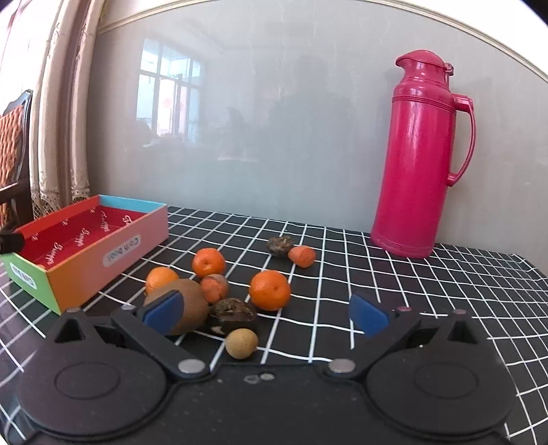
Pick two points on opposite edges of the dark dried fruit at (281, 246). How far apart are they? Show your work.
Physical span ≈ 3.9 cm
Opposite edges: (267, 248), (293, 245)
Apparent span = √((293 - 267)² + (248 - 245)²) = 26 px
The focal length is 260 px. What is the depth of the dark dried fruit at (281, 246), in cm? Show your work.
Depth = focal length × physical span / apparent span = 260 × 3.9 / 26 = 39.0 cm
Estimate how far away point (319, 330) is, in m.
0.241
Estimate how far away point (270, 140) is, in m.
0.523
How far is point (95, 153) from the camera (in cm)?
62.4
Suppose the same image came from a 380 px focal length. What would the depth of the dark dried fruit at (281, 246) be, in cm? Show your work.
Depth = focal length × physical span / apparent span = 380 × 3.9 / 26 = 57.0 cm
